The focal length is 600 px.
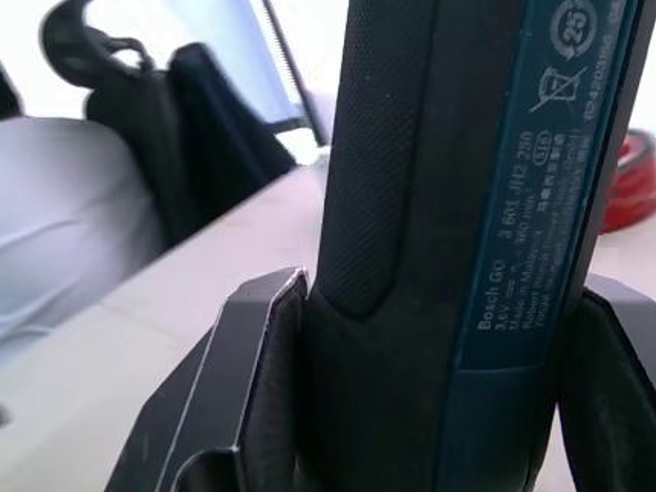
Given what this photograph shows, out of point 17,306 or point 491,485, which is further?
point 17,306

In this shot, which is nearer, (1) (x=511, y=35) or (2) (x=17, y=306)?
(1) (x=511, y=35)

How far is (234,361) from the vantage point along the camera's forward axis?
0.068 meters

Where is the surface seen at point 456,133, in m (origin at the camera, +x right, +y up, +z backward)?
(0.014, 0.012, -0.063)

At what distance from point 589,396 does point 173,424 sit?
0.049 meters

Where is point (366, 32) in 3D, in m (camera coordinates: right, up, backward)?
(0.004, 0.024, -0.067)

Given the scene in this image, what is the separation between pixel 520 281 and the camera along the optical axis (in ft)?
0.220

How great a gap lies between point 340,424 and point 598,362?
1.32 inches

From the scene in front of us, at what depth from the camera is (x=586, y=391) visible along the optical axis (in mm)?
72

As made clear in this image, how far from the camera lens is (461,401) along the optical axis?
0.235 ft

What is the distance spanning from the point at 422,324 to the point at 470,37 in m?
0.032

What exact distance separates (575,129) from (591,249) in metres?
0.016

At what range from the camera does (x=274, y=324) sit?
7.5cm

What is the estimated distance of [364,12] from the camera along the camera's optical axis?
0.221ft

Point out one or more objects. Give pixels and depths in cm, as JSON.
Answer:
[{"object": "electric screwdriver", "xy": [496, 197], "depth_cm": 6.3}]

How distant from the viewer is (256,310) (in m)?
0.077

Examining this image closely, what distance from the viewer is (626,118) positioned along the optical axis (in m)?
0.065

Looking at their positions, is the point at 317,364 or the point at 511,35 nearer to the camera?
the point at 511,35
